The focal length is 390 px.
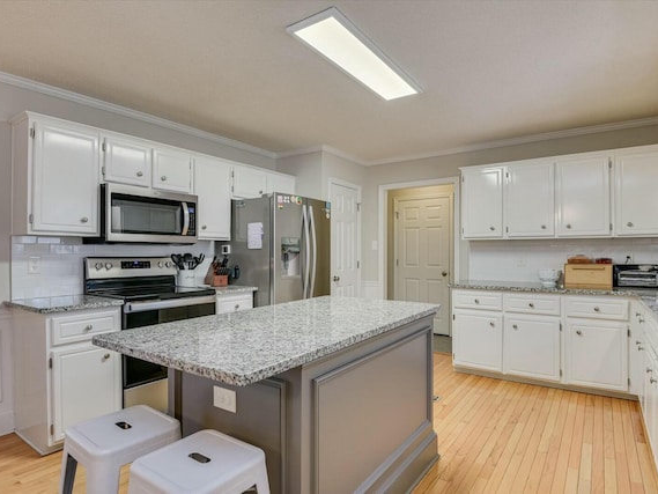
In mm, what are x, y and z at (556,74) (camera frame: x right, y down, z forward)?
(1575, -1191, 2712)

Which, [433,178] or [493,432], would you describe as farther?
[433,178]

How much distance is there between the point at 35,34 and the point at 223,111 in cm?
144

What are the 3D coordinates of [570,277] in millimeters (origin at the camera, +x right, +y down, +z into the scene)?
(2255, 281, 3663)

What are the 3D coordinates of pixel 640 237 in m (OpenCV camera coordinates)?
(2.86, -0.08, 3.61)

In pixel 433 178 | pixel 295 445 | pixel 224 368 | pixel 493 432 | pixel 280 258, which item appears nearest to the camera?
pixel 224 368

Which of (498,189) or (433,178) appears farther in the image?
(433,178)

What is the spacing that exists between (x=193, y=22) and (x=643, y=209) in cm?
376

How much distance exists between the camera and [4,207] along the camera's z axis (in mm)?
2710

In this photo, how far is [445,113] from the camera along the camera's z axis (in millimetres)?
3495

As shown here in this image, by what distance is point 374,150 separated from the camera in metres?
4.80

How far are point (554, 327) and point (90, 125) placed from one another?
4.27m

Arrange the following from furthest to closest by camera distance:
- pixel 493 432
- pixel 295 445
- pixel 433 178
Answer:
pixel 433 178
pixel 493 432
pixel 295 445

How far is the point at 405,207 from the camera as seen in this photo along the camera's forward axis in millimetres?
5916

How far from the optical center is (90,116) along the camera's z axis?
316cm

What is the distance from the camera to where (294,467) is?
4.41 feet

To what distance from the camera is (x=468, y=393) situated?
11.2ft

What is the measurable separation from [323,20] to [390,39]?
17.4 inches

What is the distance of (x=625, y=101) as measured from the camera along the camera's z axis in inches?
126

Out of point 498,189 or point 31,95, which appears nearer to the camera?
point 31,95

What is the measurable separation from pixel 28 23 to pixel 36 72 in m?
0.67

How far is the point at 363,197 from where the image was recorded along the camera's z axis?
17.8 feet

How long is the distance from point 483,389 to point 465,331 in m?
0.57
